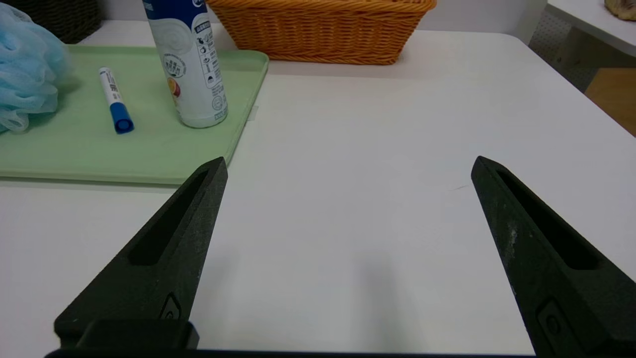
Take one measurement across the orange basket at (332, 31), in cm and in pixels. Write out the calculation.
Physical span ≈ 24.2 cm
Edge pixels: (228, 32), (412, 32)
Span in the image = 412 - 228 = 184 px
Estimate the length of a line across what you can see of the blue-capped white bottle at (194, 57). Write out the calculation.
Physical span ≈ 4.7 cm
Edge pixels: (163, 67), (215, 52)
Span in the image = sqrt((215 - 163)^2 + (67 - 52)^2) = 54 px
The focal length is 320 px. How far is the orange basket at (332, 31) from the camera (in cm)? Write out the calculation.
Depth = focal length * physical span / span in the image = 320 * 24.2 / 184 = 42.1 cm
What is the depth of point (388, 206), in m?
0.250
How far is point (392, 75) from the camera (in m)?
0.425
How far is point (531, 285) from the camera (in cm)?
8.1
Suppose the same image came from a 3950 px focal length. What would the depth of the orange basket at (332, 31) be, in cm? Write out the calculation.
Depth = focal length * physical span / span in the image = 3950 * 24.2 / 184 = 519.5 cm
